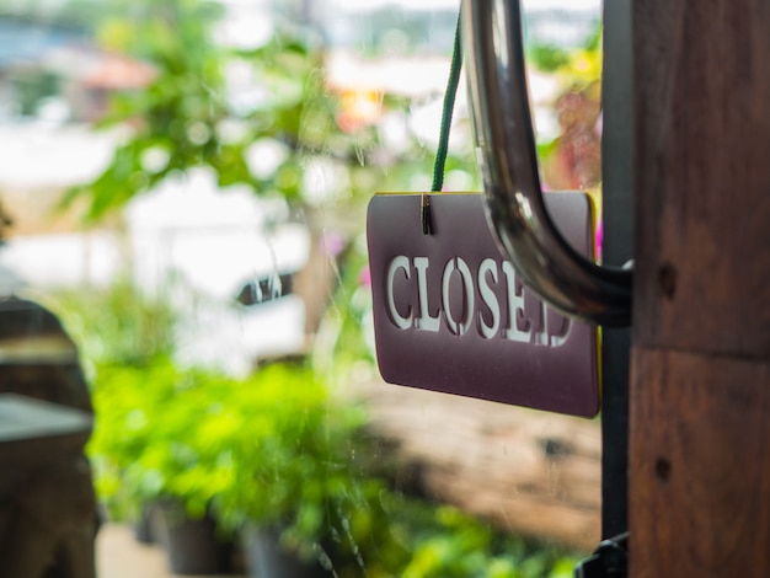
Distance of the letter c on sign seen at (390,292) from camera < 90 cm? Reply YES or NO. NO
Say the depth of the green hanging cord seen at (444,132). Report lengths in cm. approximately 111.4 cm
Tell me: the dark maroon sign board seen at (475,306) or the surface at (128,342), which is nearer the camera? the dark maroon sign board seen at (475,306)
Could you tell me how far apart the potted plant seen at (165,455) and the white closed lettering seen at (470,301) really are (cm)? approximately 271.8 cm
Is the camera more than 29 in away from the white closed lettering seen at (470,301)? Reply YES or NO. YES
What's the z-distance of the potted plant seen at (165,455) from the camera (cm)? approximately 371.0 cm
